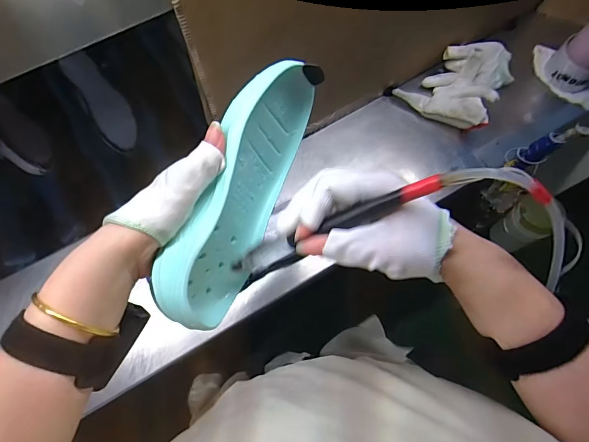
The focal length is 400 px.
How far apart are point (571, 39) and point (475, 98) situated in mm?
205

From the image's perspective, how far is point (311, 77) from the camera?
339mm

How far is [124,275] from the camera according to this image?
282 mm

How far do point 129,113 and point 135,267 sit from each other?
518 millimetres

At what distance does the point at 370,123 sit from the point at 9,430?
61.8cm

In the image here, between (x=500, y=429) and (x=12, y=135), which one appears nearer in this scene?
(x=500, y=429)

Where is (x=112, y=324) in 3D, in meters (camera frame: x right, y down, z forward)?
(-0.131, 0.074, 0.286)

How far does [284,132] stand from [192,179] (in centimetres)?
10.9

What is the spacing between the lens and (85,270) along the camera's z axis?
0.867ft

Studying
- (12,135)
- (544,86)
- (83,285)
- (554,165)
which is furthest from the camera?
(554,165)

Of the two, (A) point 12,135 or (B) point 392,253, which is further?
(A) point 12,135

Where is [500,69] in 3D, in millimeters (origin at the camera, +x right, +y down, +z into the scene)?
(356, -261, 686)

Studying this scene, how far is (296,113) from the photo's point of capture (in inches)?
14.06

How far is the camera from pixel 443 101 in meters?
0.660

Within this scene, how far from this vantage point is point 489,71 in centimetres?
69.0

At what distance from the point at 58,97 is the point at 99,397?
51.0cm

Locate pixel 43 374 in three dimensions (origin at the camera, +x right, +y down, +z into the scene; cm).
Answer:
(-15.8, 9.7, 25.1)

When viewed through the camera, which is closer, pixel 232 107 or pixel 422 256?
pixel 422 256

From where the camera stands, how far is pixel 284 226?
0.989 ft

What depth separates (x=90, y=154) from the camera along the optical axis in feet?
2.331

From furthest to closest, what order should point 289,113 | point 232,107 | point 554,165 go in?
1. point 554,165
2. point 289,113
3. point 232,107

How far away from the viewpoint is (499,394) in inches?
12.70

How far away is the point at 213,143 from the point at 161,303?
0.123 metres
